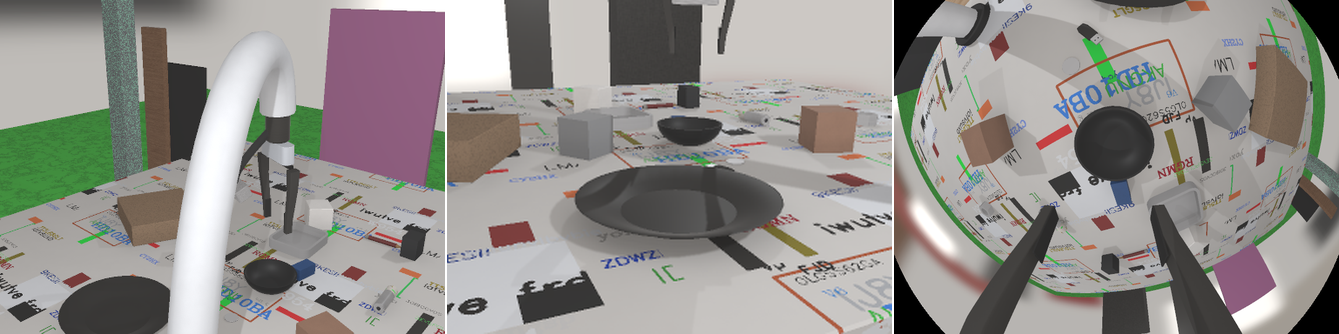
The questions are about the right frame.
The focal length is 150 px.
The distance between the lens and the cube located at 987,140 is 150 millimetres.
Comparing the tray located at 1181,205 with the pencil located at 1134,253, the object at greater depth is the pencil.
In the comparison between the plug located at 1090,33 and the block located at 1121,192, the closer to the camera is the plug.
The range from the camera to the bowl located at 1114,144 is 211 millimetres.
